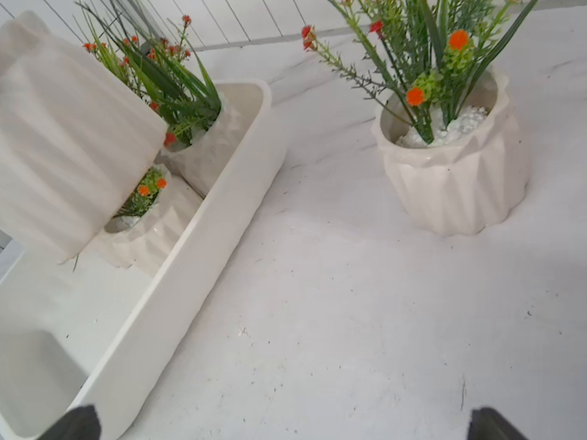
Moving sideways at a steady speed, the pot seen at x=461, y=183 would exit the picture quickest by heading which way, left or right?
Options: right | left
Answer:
right
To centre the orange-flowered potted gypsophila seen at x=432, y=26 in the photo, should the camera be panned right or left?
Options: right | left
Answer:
right
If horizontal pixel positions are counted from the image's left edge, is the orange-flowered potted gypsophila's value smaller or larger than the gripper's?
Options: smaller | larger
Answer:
larger
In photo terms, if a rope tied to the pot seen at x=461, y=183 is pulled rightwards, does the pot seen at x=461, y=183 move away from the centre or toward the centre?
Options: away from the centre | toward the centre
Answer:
away from the centre
